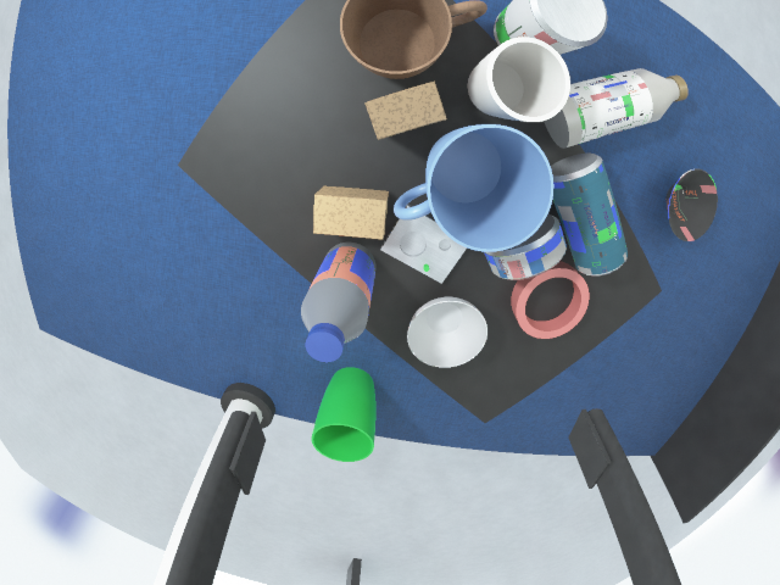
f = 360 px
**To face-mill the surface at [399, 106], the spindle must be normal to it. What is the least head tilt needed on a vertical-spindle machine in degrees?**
0°

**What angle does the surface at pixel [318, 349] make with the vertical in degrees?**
90°

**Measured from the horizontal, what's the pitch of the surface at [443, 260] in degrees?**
0°

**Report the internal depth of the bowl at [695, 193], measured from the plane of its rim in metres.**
0.038 m

